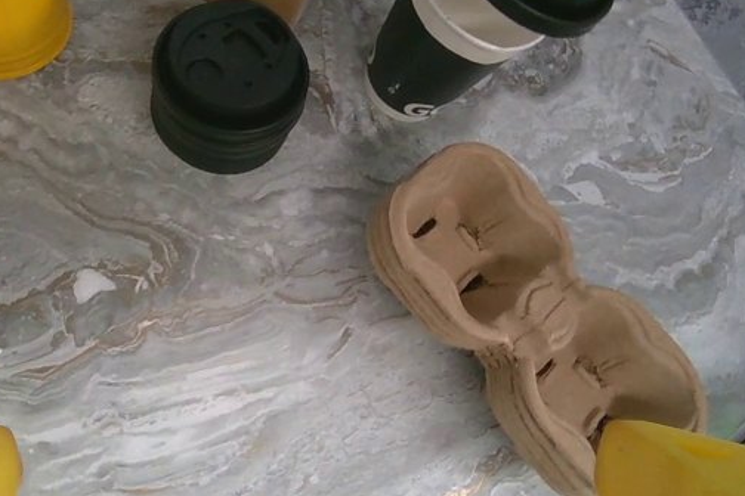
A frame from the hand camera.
Would a gripper entering from the right border of the photo reach the brown two-cup pulp carrier at (526, 313) sooner than one entering from the left border?
Answer:
yes
Moving sideways at a steady speed, the brown two-cup pulp carrier at (526, 313) would exit the picture quickest by heading which way, left or right?
Answer:
right
From the camera's point of view, which way should the gripper move to reach the black coffee cup at (438, 40), right or left?
Answer:
right
